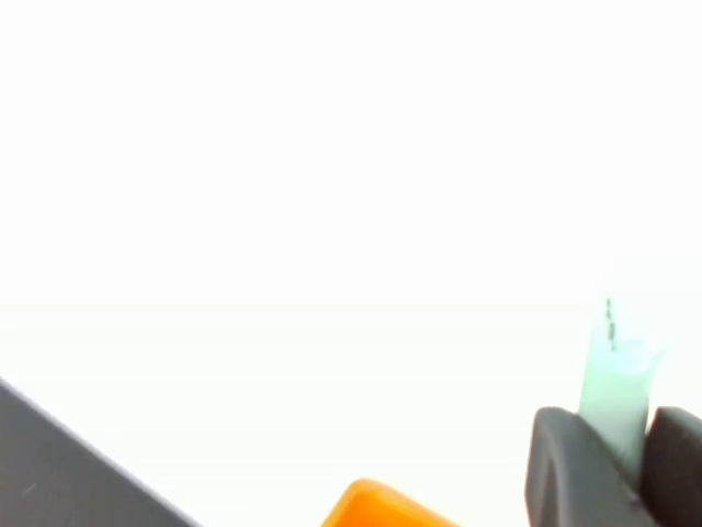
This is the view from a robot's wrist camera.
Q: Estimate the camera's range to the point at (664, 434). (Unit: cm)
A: Roughly 11.0 cm
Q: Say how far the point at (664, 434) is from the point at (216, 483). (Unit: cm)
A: Roughly 36.5 cm
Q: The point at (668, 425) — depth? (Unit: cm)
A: Roughly 11.0 cm
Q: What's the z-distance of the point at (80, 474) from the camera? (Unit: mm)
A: Roughly 427 mm
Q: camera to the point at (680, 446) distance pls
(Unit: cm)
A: Roughly 10.4 cm
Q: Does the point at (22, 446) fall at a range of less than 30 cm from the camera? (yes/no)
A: No
